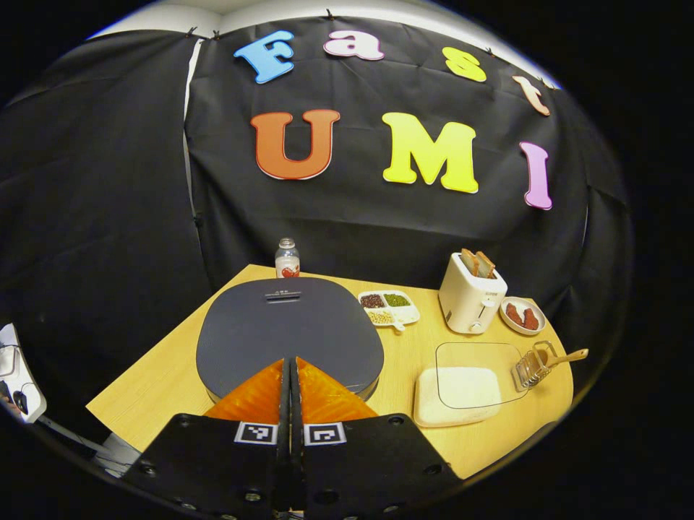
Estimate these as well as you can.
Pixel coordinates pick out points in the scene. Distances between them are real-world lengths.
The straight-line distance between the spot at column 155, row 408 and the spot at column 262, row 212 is 28.0 in.
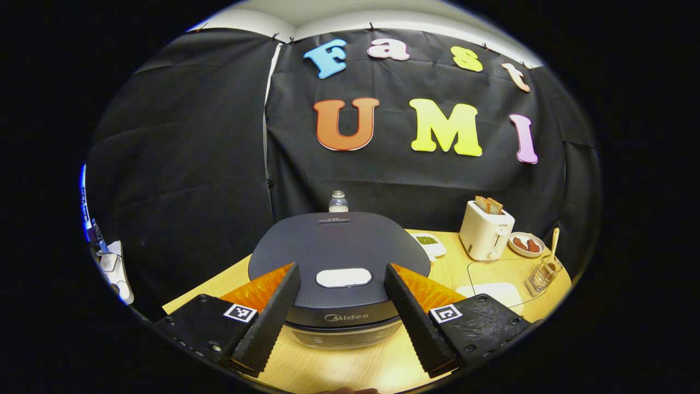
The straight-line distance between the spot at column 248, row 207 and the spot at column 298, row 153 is 15.9 in.
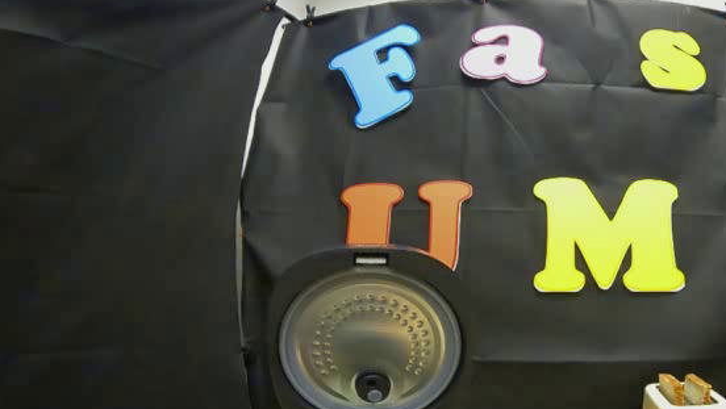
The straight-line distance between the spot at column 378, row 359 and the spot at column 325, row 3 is 51.5 in.
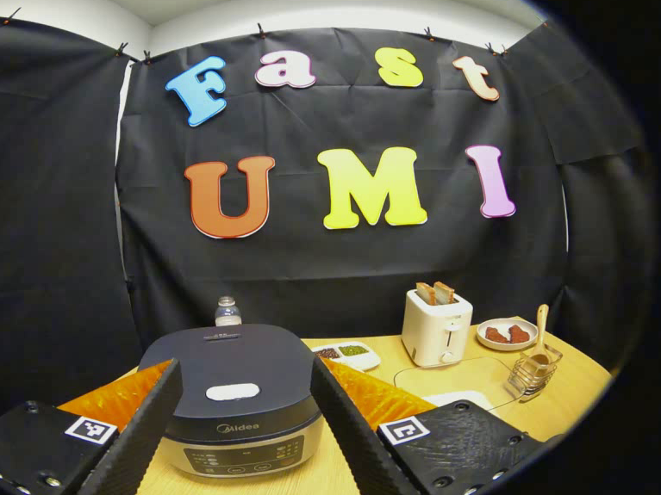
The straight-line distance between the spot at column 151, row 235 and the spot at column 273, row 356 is 29.2 in.
